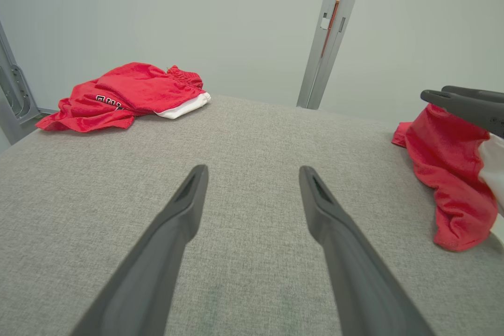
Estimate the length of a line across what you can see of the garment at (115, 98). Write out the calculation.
Real size: about 23.4 cm
Edge pixels: (60, 110), (201, 80)
Apparent size = sqrt((201 - 60)^2 + (110 - 80)^2) = 144 px
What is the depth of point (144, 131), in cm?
28.9
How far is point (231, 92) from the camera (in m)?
0.73
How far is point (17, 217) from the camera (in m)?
0.18
